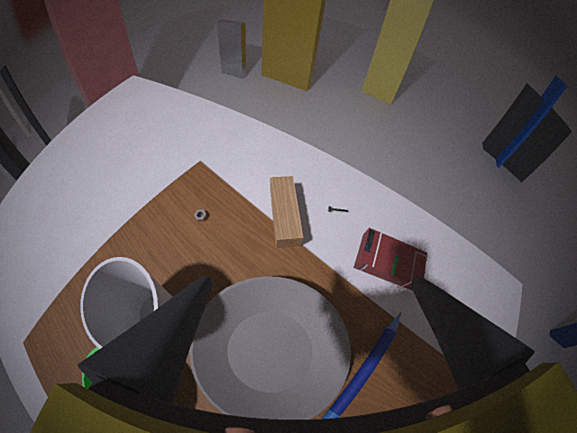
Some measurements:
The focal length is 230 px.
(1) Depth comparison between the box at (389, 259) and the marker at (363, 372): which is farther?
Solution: The box.
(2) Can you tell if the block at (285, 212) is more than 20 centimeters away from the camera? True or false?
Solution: True.
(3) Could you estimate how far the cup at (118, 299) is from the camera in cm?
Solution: 16.9 centimeters.
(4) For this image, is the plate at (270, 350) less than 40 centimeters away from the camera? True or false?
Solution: True.
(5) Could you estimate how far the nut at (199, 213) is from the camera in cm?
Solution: 26.4 centimeters.
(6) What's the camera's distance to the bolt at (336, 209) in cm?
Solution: 28.1 centimeters.
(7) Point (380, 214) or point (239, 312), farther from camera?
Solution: Point (380, 214).
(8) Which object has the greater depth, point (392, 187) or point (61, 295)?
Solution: Point (392, 187).
